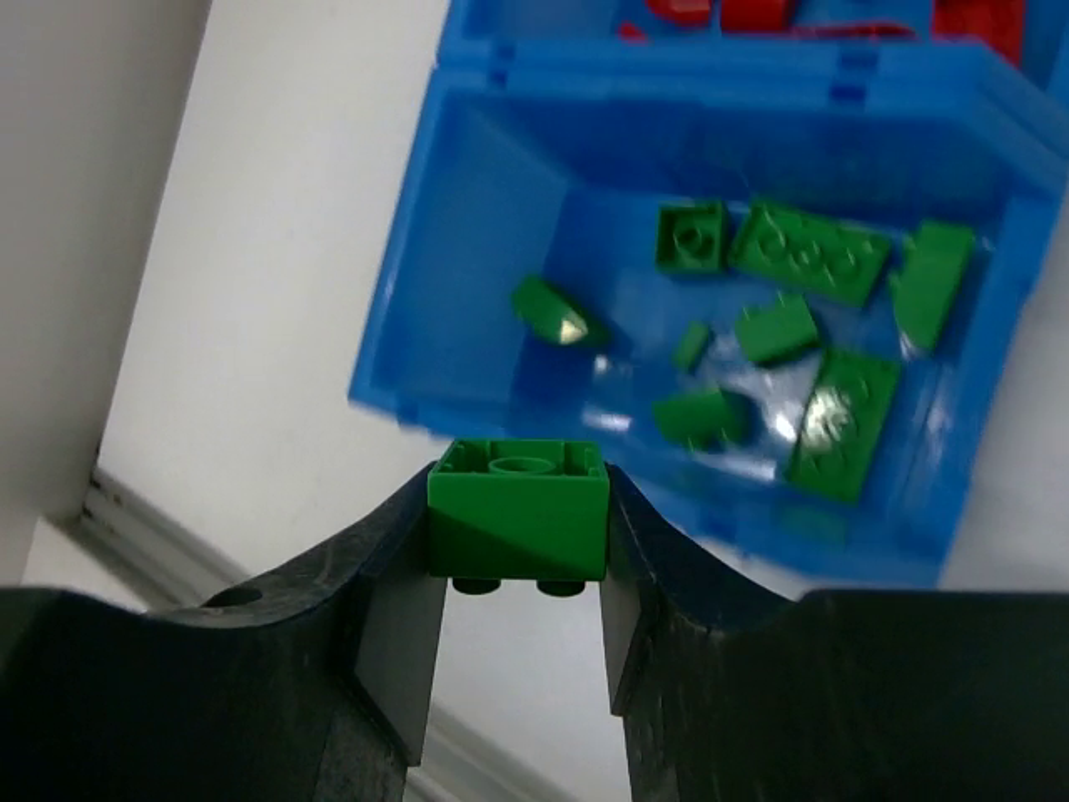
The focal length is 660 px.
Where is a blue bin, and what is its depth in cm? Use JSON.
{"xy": [543, 171], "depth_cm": 34.2}
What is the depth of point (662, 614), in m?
0.072
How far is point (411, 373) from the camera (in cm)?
30.3
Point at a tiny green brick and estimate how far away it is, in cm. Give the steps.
Location: (777, 333)
Edges: (741, 344), (813, 317)
Size in the image = √((813 − 741)² + (344 − 317)²) = 77 px
Real size ≈ 3.3 cm
Distance = focal length × real size / size in the image = 660 × 3.3 / 77 = 28.3 cm
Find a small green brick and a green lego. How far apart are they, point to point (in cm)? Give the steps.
Small green brick: pixel (692, 233), depth ≈ 32.2 cm
Green lego: pixel (807, 251), depth ≈ 29.8 cm
Offset across the image ≈ 5.0 cm
Depth offset = 32.2 − 29.8 = 2.4 cm
Distance = √(offset across the image² + depth offset²) = √(5.0² + 2.4²) = 5.5 cm
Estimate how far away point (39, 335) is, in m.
0.575
